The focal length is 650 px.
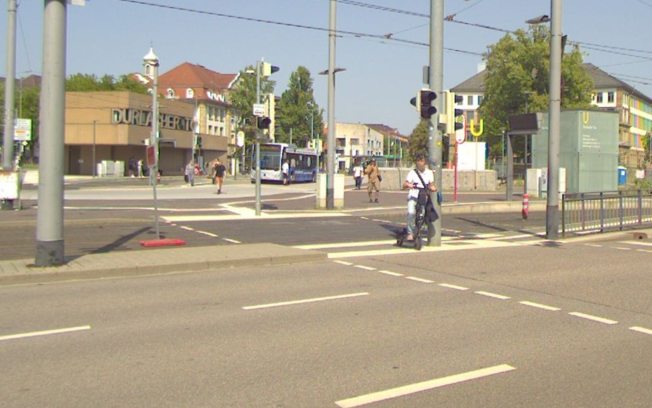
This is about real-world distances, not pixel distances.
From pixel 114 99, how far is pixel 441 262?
185 feet

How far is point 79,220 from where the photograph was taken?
57.2 ft

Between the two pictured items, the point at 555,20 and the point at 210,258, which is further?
the point at 555,20

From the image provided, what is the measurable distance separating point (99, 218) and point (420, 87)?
9.74 m

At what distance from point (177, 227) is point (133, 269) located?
648cm

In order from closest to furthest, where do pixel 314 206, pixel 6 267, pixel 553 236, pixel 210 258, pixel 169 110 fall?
pixel 6 267 → pixel 210 258 → pixel 553 236 → pixel 314 206 → pixel 169 110

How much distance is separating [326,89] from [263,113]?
11.8 feet

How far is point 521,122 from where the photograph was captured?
86.9 ft

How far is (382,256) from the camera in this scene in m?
10.3

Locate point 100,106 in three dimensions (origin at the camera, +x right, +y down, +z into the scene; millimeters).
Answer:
(-20473, -8598, 61296)

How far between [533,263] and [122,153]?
200 ft

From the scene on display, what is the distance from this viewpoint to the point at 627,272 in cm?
837

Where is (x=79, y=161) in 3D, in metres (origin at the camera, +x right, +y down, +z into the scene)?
(-23.90, -4.13, 66.01)

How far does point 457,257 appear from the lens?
392 inches

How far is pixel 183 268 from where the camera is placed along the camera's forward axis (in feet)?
30.6

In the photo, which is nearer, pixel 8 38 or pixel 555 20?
pixel 555 20

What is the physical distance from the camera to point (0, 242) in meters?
12.9

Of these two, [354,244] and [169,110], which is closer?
[354,244]

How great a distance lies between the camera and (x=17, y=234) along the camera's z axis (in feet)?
46.8

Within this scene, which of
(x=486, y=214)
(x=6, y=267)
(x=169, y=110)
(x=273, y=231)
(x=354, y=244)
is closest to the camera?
(x=6, y=267)

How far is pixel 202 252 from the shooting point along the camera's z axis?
1017 centimetres

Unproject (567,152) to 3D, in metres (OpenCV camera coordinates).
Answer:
(11.62, -2.34, 30.34)

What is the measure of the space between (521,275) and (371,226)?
8.24 m
